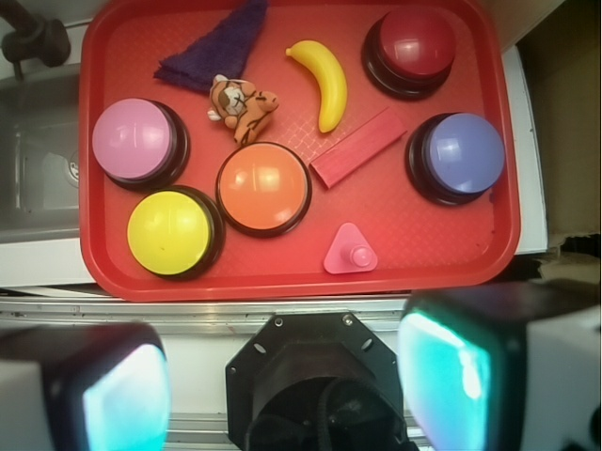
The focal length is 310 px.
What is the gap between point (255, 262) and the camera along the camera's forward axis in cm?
28.7

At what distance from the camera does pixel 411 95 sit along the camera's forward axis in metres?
0.29

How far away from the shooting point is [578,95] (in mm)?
256

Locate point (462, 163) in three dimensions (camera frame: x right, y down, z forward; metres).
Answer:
(0.152, -0.058, 0.260)

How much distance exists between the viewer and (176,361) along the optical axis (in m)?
0.28

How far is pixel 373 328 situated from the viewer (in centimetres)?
28.0

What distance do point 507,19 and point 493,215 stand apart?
0.624 feet

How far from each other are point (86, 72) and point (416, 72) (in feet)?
1.02

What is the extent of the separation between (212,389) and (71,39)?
38.6 centimetres

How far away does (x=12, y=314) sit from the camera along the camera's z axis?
0.956 feet

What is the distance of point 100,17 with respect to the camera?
0.940 feet

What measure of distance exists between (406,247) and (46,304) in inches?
13.95

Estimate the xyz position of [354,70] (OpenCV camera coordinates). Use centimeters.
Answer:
(6.6, -15.5, 29.7)

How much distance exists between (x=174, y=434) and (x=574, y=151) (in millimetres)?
466

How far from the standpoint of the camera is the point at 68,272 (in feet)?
0.96

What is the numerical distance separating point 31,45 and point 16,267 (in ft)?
0.73

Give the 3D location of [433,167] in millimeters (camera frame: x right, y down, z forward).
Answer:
(127, -54, 264)

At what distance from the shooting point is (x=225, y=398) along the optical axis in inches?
11.16
